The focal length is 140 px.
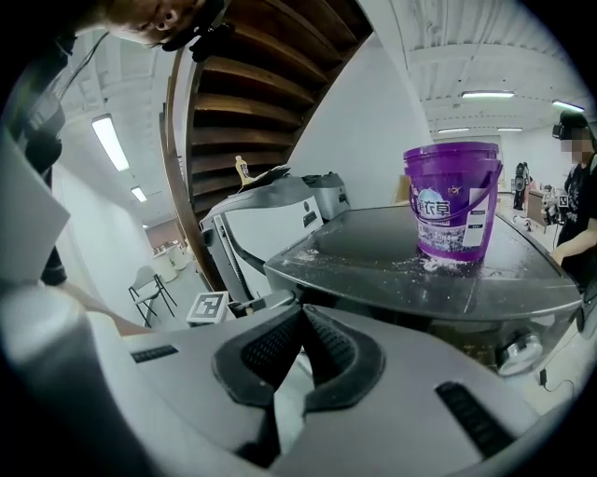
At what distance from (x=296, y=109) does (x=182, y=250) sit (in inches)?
206.68

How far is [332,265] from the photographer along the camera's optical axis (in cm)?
26.2

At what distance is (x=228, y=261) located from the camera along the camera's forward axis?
714mm

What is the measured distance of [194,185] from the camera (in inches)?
46.48

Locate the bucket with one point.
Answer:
[452,201]

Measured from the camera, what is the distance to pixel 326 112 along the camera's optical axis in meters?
1.200

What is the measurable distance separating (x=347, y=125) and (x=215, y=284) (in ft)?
7.292

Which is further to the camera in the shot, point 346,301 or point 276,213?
point 276,213

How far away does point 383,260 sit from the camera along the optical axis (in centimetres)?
22.7

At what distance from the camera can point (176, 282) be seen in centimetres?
279.7

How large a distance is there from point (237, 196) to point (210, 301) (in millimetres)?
517

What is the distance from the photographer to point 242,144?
3.771 feet

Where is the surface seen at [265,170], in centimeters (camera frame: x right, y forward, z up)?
(-46.8, 175.2, 90.3)

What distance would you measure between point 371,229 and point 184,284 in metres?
3.794

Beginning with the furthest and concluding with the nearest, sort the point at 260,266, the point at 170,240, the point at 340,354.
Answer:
1. the point at 170,240
2. the point at 260,266
3. the point at 340,354

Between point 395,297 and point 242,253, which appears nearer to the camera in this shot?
point 395,297

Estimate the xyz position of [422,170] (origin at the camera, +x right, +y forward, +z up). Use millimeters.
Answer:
(175, 154, 97)

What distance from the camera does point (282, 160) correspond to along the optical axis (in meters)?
1.739
